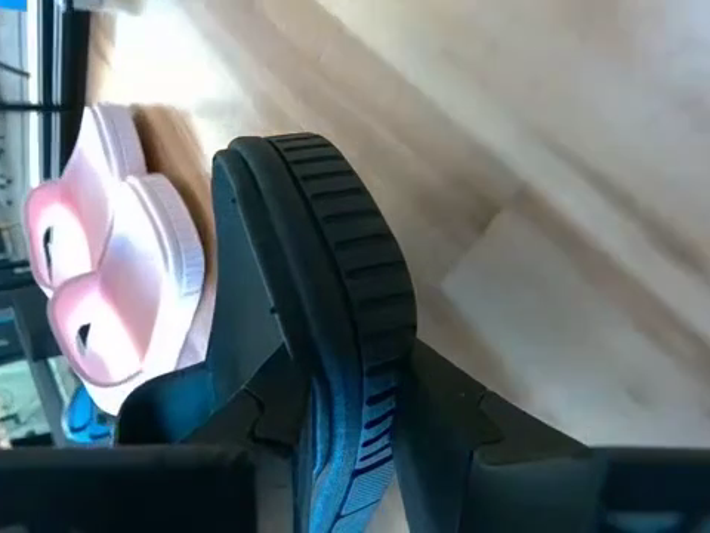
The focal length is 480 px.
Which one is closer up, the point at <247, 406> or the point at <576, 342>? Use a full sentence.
Between the point at <576, 342> and the point at <247, 406>, the nearer to the camera turns out to be the point at <247, 406>.

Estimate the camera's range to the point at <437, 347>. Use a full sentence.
The camera is separated from the point at <437, 347> by 167 mm.

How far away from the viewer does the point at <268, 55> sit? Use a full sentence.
The distance from the camera to the point at <268, 55> is 205 mm.

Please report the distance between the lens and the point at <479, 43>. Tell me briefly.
The scene depth at the point at <479, 43> is 137 mm.

